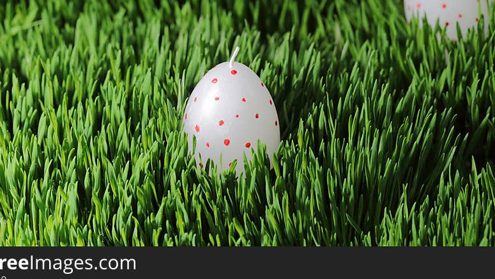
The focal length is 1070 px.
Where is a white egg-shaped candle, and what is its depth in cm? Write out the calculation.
Pixel: (230, 116)
Edges: (225, 169), (237, 47)
Size in pixels = √((237 − 225)² + (169 − 47)²) = 123 px
True size ≈ 5.7 cm
Depth = focal length × true size ÷ size in pixels = 1070 × 5.7 ÷ 123 = 49.6 cm
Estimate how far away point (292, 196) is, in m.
0.49
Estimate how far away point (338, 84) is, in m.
0.56
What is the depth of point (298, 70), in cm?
57.6
